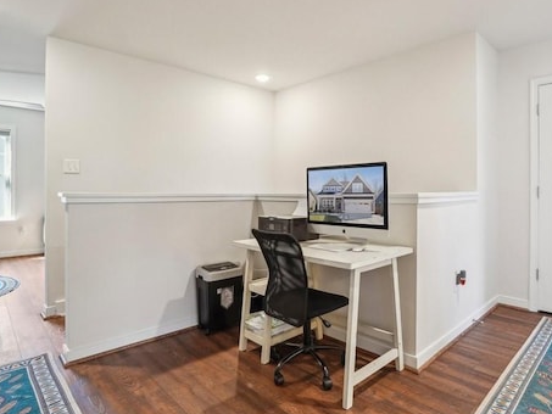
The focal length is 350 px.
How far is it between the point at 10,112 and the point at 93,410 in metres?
5.96

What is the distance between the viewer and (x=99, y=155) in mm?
3360

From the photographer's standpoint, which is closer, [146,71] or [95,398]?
[95,398]

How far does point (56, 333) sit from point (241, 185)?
87.6 inches

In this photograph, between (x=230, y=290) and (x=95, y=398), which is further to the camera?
(x=230, y=290)

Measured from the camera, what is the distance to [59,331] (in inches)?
121

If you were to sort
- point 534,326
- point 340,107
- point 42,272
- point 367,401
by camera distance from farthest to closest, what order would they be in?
point 42,272
point 340,107
point 534,326
point 367,401

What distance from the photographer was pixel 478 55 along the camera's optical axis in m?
2.71

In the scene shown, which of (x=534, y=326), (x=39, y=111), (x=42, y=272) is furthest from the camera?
(x=39, y=111)

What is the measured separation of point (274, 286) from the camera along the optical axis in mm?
2251

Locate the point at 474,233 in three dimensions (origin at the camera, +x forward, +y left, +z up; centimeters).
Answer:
(276, -166, -22)

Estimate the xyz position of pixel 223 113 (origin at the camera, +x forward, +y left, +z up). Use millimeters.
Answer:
(4119, 584, 1085)

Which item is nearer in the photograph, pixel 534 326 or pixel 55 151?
pixel 534 326

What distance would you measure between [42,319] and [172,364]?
1679 mm

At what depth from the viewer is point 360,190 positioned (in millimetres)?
2273

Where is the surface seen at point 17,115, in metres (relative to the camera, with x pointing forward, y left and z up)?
(6.21, 4.19, 1.53)

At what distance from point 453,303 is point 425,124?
153cm

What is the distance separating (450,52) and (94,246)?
315 cm

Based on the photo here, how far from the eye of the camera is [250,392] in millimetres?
2038

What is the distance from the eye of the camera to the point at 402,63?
3.15 metres

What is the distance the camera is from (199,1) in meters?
2.46

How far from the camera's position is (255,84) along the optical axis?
14.0ft

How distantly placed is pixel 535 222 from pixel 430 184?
1027mm
